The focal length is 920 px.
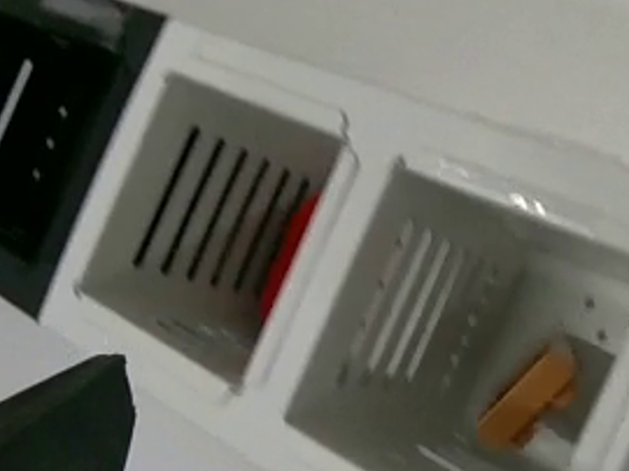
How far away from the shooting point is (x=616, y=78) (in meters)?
0.343

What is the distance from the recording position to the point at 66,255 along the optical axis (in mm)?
298

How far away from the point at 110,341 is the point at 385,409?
8.4 centimetres

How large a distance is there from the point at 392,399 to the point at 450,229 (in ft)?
0.183

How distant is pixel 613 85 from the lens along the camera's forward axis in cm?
34.2

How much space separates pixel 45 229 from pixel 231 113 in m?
0.076

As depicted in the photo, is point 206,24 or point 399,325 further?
point 206,24

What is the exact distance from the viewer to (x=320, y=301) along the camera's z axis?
0.239m

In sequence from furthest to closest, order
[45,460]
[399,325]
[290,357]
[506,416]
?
[506,416] → [399,325] → [290,357] → [45,460]

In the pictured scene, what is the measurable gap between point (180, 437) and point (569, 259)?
20.4 centimetres

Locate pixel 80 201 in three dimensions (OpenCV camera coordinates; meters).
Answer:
(-0.073, -0.010, 0.300)

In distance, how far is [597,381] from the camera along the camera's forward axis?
31.1 cm

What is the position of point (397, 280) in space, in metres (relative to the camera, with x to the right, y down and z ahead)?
(0.024, 0.013, 0.257)

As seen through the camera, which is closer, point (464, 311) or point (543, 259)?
point (464, 311)

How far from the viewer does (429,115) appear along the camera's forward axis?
9.19 inches

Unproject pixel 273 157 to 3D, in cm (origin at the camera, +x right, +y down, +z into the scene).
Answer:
(-1.4, -2.8, 33.3)

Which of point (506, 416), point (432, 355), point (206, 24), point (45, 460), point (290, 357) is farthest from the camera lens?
point (206, 24)

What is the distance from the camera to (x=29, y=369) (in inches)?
19.45

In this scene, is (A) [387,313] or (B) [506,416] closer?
(A) [387,313]

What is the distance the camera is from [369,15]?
16.39 inches

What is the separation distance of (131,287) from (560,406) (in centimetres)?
15.2

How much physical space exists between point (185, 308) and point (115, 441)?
0.176 metres

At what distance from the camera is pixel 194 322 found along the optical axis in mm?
318
